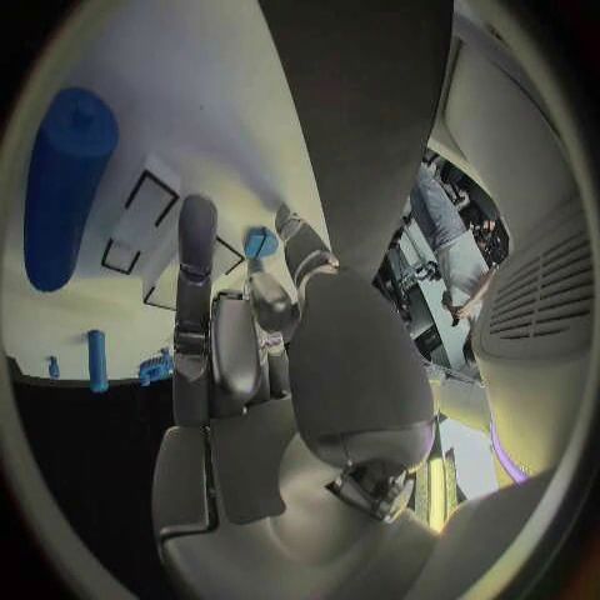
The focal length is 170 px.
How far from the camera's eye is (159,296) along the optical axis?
100 millimetres

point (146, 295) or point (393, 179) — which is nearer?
point (146, 295)

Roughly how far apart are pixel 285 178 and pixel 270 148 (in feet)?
0.07

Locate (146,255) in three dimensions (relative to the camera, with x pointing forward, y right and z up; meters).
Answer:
(0.074, -0.086, 0.020)

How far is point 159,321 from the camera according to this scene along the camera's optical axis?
14.7 cm

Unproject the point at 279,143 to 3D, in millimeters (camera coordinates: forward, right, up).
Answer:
(78, -9, 69)

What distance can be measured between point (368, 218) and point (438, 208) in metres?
1.27

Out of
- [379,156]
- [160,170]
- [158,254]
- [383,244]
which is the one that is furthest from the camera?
[383,244]

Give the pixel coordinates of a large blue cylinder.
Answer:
(69,186)

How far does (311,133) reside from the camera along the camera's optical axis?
0.08 meters

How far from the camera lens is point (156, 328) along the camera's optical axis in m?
0.15

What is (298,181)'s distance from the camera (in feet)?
0.34

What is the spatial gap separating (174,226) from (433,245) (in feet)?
4.90

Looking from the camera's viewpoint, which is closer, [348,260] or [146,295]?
[146,295]

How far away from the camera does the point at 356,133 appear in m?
0.09

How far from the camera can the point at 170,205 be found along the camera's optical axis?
0.207 ft

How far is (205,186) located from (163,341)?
0.20 meters

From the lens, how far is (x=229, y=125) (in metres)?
0.06
